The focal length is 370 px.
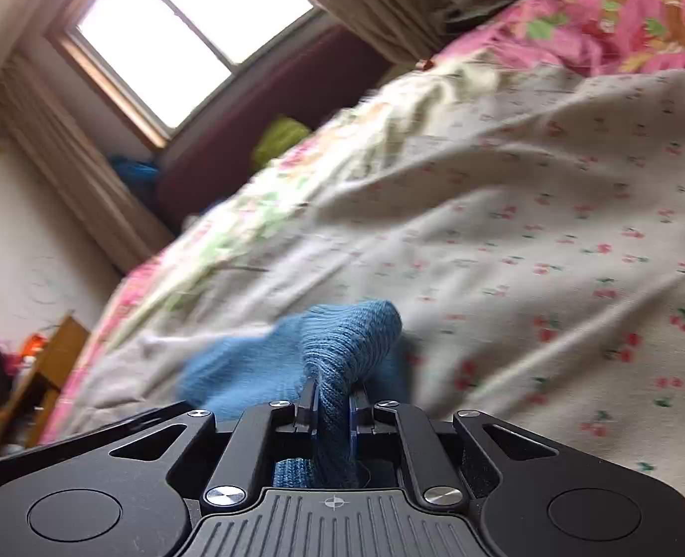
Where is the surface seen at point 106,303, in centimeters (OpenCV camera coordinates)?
(-158.6, 15.3, 214.2)

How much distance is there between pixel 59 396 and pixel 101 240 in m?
1.328

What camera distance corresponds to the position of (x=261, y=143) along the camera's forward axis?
1896 mm

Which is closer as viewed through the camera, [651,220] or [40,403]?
[651,220]

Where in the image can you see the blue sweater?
(350, 337)

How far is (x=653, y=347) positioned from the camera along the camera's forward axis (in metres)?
0.114

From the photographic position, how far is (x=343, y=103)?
183.4 cm

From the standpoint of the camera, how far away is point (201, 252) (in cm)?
85.6

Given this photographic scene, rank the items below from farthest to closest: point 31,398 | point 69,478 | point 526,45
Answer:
point 31,398 → point 526,45 → point 69,478

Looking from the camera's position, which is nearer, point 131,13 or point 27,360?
point 27,360

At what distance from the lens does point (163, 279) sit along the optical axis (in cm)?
95.8

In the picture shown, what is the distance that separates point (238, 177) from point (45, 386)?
153.6 cm

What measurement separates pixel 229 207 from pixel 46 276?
1.719 meters

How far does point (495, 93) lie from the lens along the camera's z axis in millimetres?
396

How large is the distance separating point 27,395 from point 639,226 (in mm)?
1842

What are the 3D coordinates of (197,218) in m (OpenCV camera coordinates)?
(-0.849, -0.358, 2.053)

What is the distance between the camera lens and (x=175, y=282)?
764 mm

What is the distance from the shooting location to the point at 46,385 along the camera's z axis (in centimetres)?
116.3
